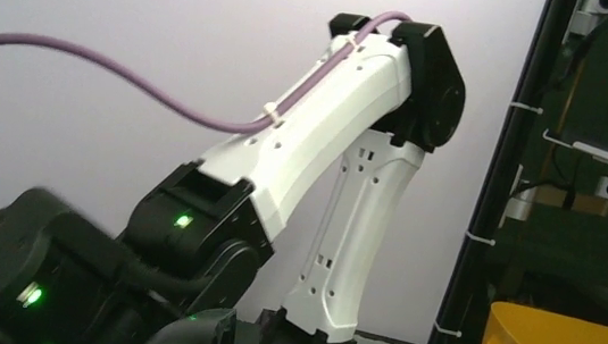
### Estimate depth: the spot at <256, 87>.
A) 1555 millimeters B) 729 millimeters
B)

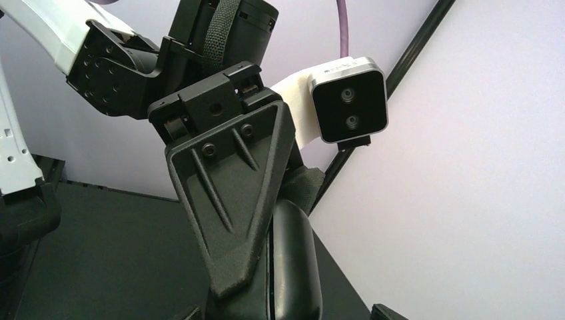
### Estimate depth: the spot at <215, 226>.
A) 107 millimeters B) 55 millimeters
A)

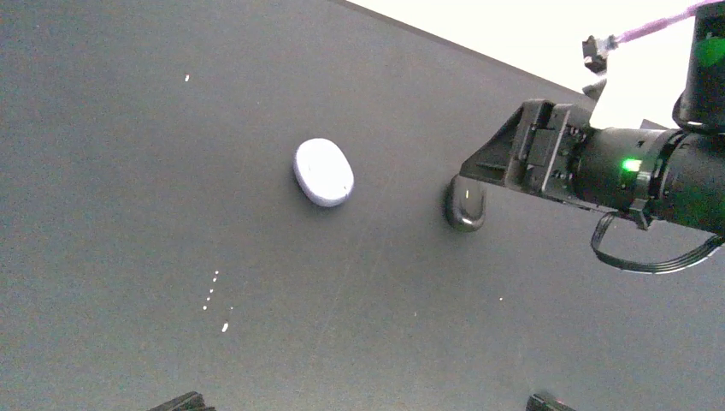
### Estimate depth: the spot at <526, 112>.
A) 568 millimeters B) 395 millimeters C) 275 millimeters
C)

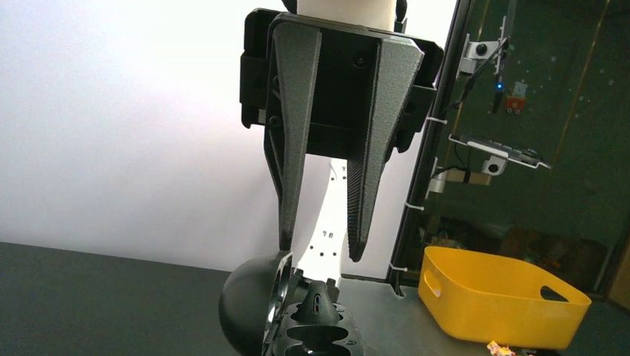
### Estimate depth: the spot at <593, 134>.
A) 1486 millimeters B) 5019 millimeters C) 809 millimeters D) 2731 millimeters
D)

